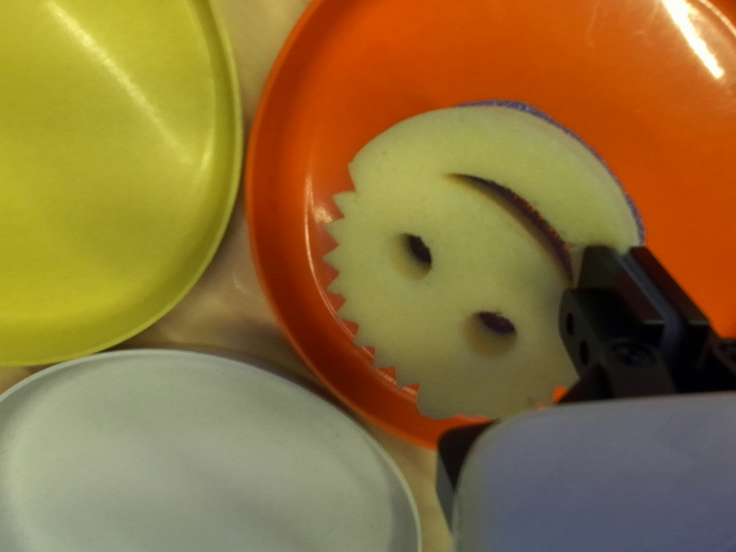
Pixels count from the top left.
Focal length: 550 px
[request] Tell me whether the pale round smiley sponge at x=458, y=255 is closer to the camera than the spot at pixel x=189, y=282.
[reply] yes
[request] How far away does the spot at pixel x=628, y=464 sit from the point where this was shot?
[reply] 6.7 cm
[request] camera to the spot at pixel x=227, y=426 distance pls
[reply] 29.6 cm
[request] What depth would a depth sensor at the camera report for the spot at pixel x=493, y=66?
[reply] 21.9 cm
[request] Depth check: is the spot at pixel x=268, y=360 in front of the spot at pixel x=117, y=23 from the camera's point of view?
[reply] no
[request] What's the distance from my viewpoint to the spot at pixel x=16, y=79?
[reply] 23.1 cm
